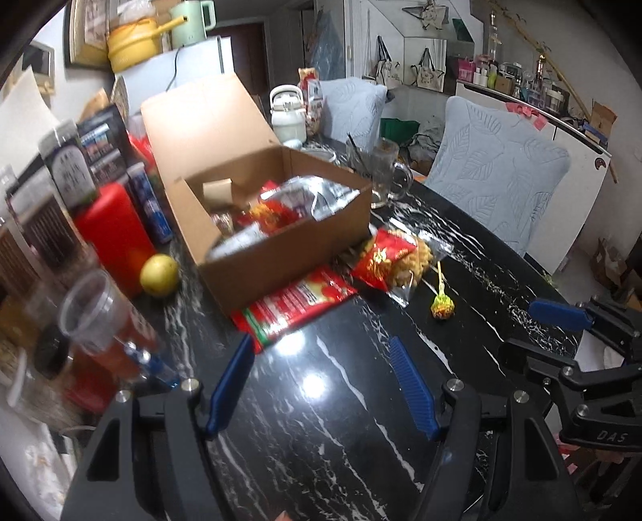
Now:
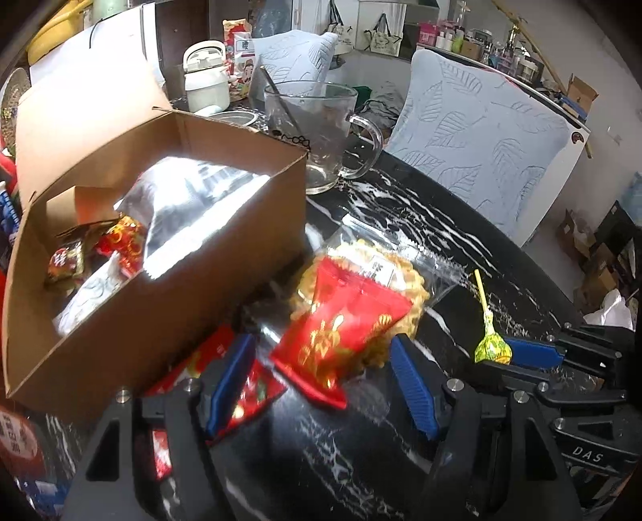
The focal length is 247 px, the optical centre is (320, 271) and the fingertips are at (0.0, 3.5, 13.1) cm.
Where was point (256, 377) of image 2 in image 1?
[341, 285]
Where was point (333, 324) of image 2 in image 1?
[383, 250]
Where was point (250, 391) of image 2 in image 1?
[338, 291]
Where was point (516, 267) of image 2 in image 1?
[500, 257]
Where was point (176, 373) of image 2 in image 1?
[296, 282]
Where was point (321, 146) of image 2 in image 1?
[378, 178]
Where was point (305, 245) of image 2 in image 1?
[368, 233]
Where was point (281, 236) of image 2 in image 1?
[358, 226]
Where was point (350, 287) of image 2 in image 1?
[391, 239]
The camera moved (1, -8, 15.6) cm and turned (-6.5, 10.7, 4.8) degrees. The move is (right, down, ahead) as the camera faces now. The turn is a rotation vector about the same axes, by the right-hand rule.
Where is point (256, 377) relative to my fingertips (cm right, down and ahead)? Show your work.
Match in image 1: (341, 285)
Lens distortion: too large to triangulate
Depth by eye ≈ 13.6 cm
Right of the camera ≈ -3.8 cm
Down from the camera ≈ 6.4 cm
Offset = (right, down, depth) - fingertips = (-3.8, 6.4, 13.6) - (0.0, 3.5, 13.1) = (-3.8, 2.9, 0.5) cm
Between the fingers? no
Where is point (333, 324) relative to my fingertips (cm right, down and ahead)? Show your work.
Match in image 1: (383, 250)
Lens distortion: small
Corrected for the turn = (383, 250) rotated by (6.5, -10.7, -4.8) degrees = (333, 219)
Parallax in y = 219 - 324 = -105 px
Pixels from centre = 219 - 271 = -52 px
Depth = (focal length · move down - pixels from centre · move ahead) / parallax = (247 · (-8) - (-52) · 15.6) / (-105) = (-1976 - (-811.2)) / (-105) = -1164.8 / (-105) = 11.1 cm
Right of the camera = (x - centre x) · depth / focal length = (333 - 320) · 11.1 / 247 = 0.6 cm
Down from the camera = (y - centre y) · depth / focal length = (324 - 271) · 11.1 / 247 = 2.4 cm
Offset = (right, down, depth) - fingertips = (0.6, 2.4, 11.1) - (0.0, 3.5, 13.1) = (0.6, -1.1, -2.0) cm
Between the fingers? maybe
